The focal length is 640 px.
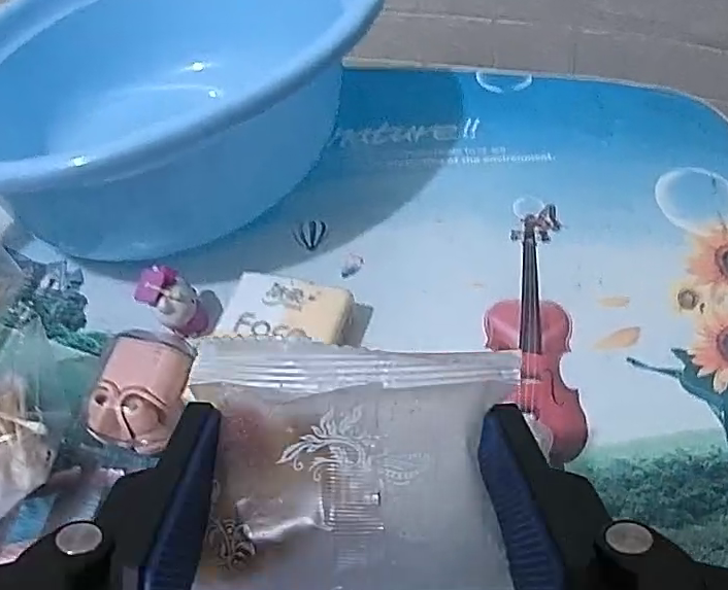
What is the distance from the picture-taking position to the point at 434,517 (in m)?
0.114

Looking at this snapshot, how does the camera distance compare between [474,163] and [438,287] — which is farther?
[474,163]

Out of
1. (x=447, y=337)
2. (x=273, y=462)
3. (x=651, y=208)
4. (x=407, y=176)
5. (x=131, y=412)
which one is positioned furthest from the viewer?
(x=407, y=176)

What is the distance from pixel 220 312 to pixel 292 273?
3.6 centimetres

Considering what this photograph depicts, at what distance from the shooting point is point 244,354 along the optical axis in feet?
0.415

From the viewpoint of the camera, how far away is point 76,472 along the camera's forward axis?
225 millimetres

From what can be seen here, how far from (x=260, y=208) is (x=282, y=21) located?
5.59 inches

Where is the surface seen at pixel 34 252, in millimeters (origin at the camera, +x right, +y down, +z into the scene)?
(-178, -21, 309)

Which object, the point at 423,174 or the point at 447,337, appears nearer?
the point at 447,337

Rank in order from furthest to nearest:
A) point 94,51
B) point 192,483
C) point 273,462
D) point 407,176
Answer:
point 94,51, point 407,176, point 273,462, point 192,483

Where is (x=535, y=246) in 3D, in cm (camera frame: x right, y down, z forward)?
(7.7, -2.1, 27.6)

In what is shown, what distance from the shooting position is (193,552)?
0.089 meters

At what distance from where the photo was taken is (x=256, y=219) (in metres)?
0.304

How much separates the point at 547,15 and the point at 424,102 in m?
0.442

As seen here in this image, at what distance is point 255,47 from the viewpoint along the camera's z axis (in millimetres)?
375

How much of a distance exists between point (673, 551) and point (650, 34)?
2.423ft

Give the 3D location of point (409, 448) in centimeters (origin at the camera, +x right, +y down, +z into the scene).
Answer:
(0.9, 3.0, 11.9)

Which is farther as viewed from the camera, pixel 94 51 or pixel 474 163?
pixel 94 51

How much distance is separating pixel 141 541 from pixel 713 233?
281 mm

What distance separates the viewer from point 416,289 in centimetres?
26.7

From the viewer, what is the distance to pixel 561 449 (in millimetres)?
214

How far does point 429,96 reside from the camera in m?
0.354

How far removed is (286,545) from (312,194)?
0.733ft
